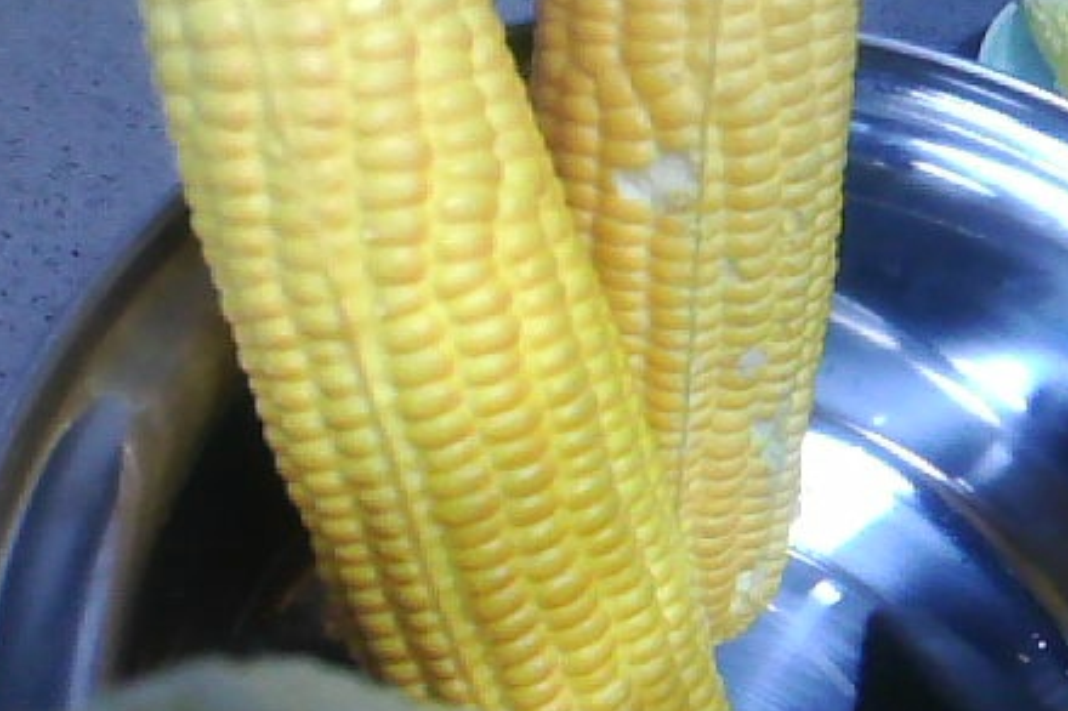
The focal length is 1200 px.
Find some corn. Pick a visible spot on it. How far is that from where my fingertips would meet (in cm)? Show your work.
Where the fingertips would meet: pixel (566, 701), depth: about 12.0 cm
Corn: pixel (428, 340), depth: about 14.1 cm
Ahead = object depth - fingertip depth = 14.1 - 12.0 = 2.1 cm
Right of the fingertips: about -1.6 cm
Down from the fingertips: about -3.7 cm
Distance = sqrt(ahead^2 + right^2 + down^2) = sqrt(2.1^2 + (-1.6)^2 + (-3.7)^2) = 4.5 cm
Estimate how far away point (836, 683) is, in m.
0.260
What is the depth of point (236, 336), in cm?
15.2
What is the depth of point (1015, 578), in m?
0.252
